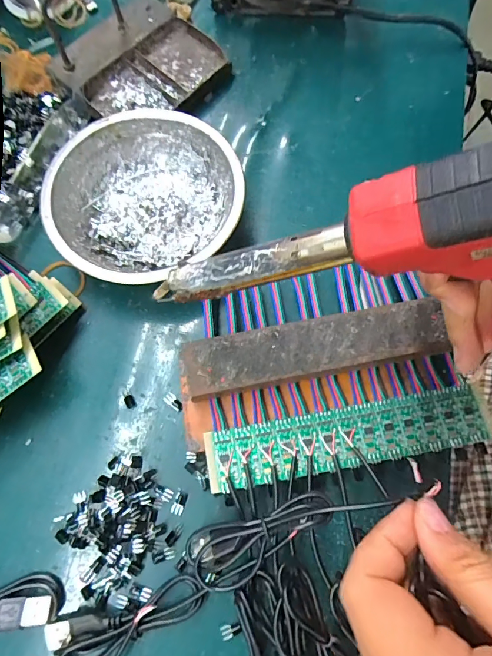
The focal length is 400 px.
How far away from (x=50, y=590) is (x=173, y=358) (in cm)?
14.4

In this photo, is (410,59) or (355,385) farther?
(410,59)

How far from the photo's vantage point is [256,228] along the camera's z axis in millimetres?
294

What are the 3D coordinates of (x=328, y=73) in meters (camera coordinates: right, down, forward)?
(0.070, -0.216, 0.338)

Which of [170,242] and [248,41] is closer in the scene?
[170,242]

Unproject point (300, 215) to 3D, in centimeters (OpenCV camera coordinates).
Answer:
(4.1, -8.5, 29.8)

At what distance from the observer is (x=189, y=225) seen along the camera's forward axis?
278mm

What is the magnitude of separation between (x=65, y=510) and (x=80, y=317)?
0.121 meters

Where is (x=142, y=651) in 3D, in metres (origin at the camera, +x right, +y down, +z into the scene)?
(-0.055, 0.173, 0.212)

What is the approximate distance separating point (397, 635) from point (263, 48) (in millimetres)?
408

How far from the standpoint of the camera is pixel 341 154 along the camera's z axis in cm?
31.2

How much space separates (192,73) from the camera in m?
0.330

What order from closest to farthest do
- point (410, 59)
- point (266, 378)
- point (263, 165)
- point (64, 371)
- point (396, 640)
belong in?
1. point (396, 640)
2. point (266, 378)
3. point (64, 371)
4. point (263, 165)
5. point (410, 59)

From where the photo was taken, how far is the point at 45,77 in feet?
1.066

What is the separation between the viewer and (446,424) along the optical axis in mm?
230

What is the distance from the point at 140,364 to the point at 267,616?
0.159 metres

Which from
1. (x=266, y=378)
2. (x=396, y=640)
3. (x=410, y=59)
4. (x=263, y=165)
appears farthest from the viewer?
(x=410, y=59)

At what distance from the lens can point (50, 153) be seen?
30.3cm

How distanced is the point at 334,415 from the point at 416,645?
12.0cm

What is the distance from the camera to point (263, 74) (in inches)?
13.28

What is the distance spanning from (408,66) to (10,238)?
351 millimetres

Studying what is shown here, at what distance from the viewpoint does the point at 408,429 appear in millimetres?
230

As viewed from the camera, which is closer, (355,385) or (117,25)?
(355,385)
